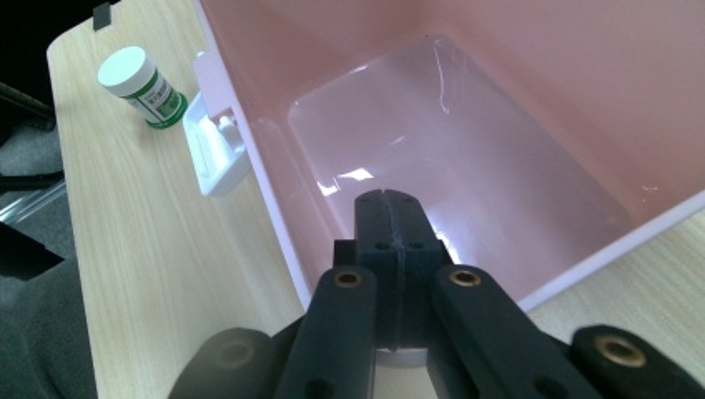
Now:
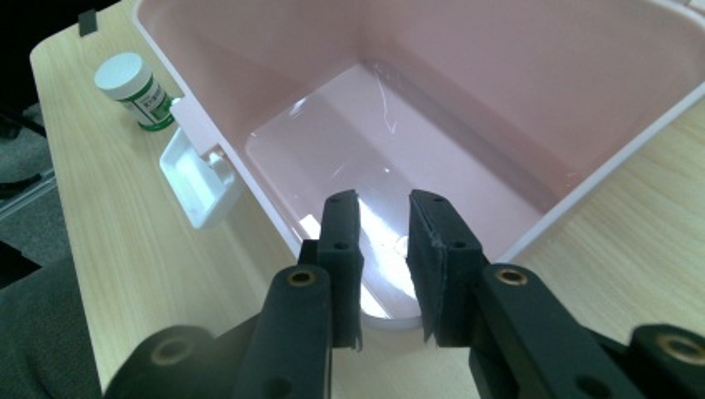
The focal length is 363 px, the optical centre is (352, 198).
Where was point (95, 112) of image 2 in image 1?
[105, 108]
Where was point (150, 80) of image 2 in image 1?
[154, 75]
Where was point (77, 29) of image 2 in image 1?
[91, 23]
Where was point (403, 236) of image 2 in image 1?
hidden
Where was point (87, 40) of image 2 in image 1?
[100, 34]
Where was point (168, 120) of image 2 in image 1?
[176, 116]
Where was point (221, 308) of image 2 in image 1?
[222, 320]
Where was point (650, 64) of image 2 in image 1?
out of view
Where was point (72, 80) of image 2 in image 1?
[84, 76]
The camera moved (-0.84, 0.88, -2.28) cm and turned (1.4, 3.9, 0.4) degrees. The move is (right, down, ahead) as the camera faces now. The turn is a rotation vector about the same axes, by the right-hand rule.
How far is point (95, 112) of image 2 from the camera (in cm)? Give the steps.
Same point in image 1: (105, 108)
Lens distortion: small
Corrected for the turn = (105, 108) rotated by (-1.4, -3.9, -0.4) degrees = (68, 115)
Disparity in x = 68 - 95 = -27 px
Pixels from centre = 68 - 352 = -284 px
Depth = (focal length * move right - pixels from centre * move ahead) / disparity = (363 * (-0.84) - (-284) * (-2.28)) / (-27) = (-304.92 - 647.52) / (-27) = -952.44 / (-27) = 35.3 cm
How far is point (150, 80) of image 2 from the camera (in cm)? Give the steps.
Same point in image 1: (154, 75)
Lens distortion: small
Corrected for the turn = (154, 75) rotated by (-1.4, -3.9, -0.4) degrees = (122, 82)
Disparity in x = 122 - 150 = -28 px
Pixels from centre = 122 - 352 = -230 px
Depth = (focal length * move right - pixels from centre * move ahead) / disparity = (363 * (-0.84) - (-230) * (-2.28)) / (-28) = (-304.92 - 524.4) / (-28) = -829.32 / (-28) = 29.6 cm
